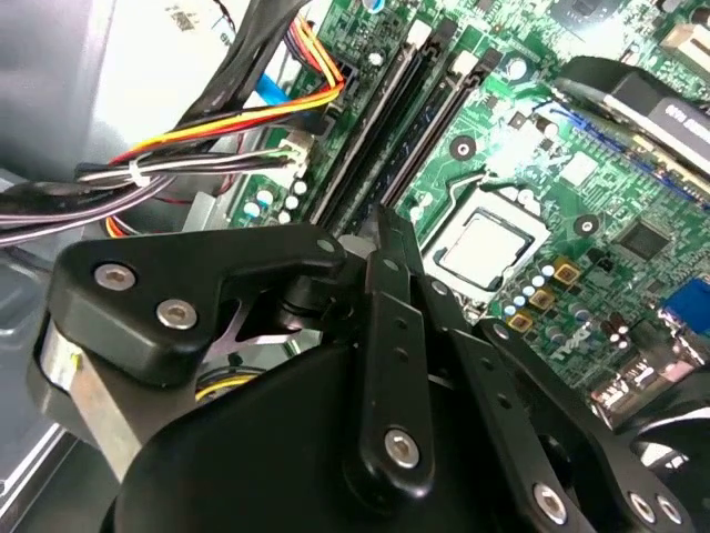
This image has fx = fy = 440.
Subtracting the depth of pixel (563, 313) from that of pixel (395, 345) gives -6 inches.
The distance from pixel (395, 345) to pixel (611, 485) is 2 inches.
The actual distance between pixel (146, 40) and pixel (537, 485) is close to 9 inches.
